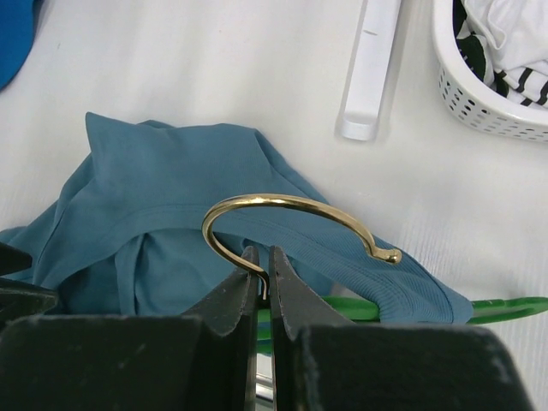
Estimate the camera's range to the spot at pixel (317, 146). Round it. approx. 0.31 m
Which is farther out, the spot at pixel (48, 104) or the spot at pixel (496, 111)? the spot at pixel (48, 104)
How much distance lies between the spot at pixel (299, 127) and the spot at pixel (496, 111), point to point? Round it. approx. 0.16 m
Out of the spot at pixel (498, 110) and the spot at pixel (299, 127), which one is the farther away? the spot at pixel (299, 127)
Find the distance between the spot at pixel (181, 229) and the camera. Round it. approx. 0.28 m
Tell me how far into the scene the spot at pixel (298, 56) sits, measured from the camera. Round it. approx. 0.32 m
